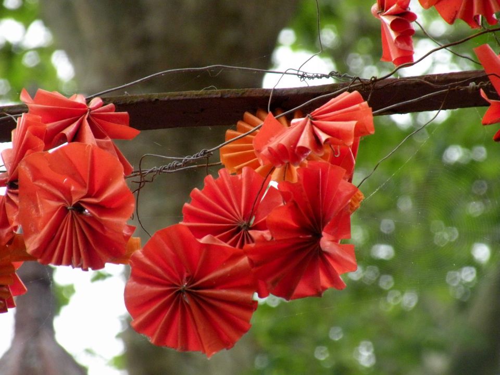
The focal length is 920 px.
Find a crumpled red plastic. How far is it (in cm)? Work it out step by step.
Location: (307, 235)
Edges: (284, 298), (333, 165)
Size in pixels = √((333 − 284)² + (298 − 165)²) = 142 px
Real size ≈ 9.5 cm
Distance = focal length × real size / size in pixels = 920 × 9.5 / 142 = 61.5 cm
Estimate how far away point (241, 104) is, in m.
0.72
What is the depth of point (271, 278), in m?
0.61
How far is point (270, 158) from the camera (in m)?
0.62
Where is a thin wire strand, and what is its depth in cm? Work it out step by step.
Location: (401, 143)
Edges: (358, 185), (448, 91)
Size in pixels = √((448 − 358)² + (185 − 91)²) = 130 px
Real size ≈ 10.0 cm
Distance = focal length × real size / size in pixels = 920 × 10.0 / 130 = 70.8 cm
